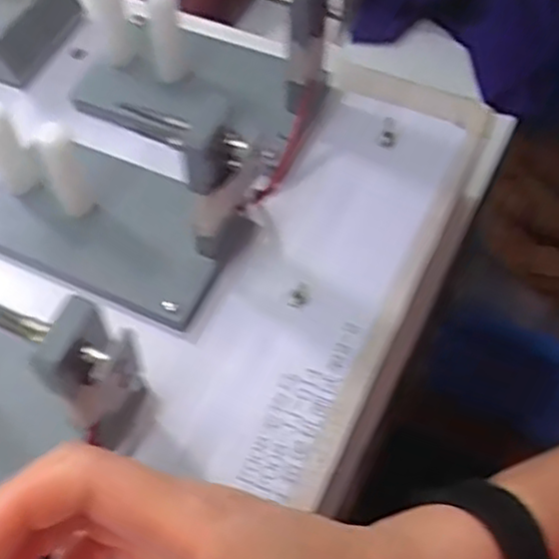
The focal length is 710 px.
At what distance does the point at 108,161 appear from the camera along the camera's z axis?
1.166 feet

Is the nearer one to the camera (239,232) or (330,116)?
(239,232)

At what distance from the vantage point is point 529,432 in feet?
2.91

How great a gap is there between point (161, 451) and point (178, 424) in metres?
0.01

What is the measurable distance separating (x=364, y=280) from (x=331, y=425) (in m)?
0.07

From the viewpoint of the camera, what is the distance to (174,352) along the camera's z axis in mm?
312

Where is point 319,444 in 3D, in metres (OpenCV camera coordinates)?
(0.016, 0.068, 0.290)

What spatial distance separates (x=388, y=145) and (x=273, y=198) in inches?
2.60

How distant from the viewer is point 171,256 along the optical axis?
32.9 cm

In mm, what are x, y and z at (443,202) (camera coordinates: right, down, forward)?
(77, -36, 354)

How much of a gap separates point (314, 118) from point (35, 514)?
0.26 meters

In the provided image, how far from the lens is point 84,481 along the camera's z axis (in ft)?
0.64

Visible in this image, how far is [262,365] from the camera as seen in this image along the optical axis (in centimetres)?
31.0

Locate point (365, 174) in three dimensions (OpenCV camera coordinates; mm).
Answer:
(42, -51, 365)

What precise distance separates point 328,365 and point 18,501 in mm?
155

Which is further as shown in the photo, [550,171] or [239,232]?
[550,171]

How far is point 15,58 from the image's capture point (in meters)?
0.39

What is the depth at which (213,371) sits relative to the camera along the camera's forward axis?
1.013ft

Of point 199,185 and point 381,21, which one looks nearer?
point 199,185

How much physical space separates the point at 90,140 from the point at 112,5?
0.233 feet

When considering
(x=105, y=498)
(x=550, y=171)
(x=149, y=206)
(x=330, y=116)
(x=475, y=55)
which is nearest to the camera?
(x=105, y=498)

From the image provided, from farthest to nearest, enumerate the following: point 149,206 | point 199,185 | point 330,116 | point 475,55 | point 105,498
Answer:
point 475,55, point 330,116, point 149,206, point 199,185, point 105,498

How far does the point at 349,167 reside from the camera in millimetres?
369
